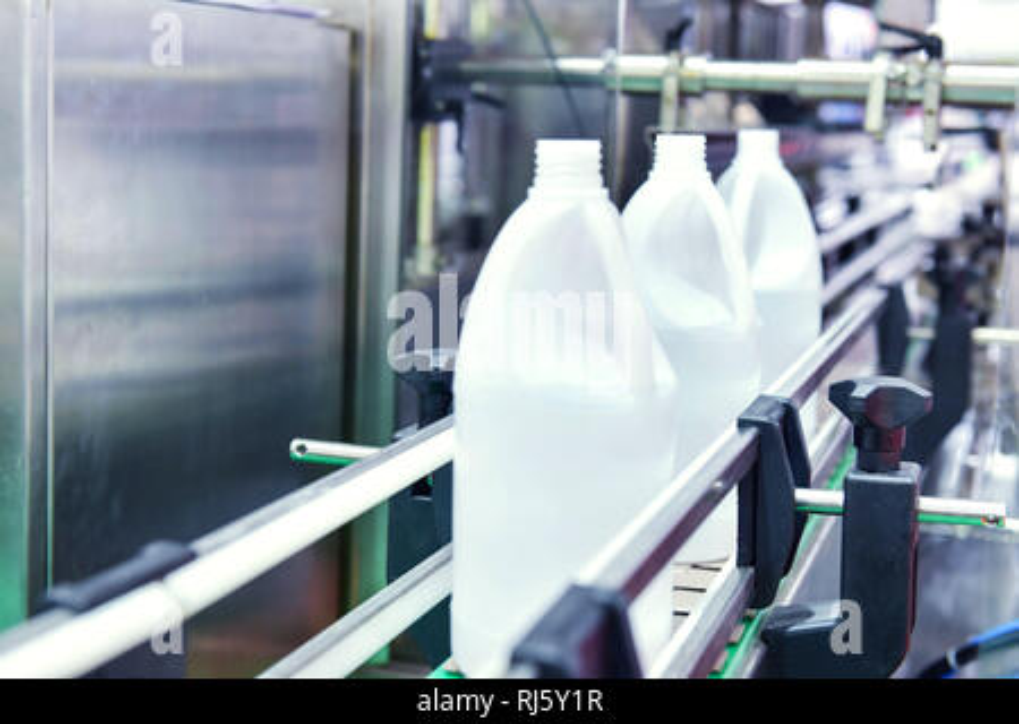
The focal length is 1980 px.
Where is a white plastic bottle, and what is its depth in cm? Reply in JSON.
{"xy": [553, 408], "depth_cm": 101.4}
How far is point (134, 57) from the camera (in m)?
1.513
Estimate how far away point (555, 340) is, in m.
1.020
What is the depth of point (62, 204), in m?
1.448
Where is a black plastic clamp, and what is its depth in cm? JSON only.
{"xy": [424, 496], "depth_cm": 121.3}
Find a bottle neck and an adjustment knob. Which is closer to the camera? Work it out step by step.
Bottle neck: at (569, 168), depth ≈ 104.6 cm
Adjustment knob: at (879, 417), depth ≈ 115.7 cm
Compare the depths: 104.6 < 115.7
Closer: bottle neck
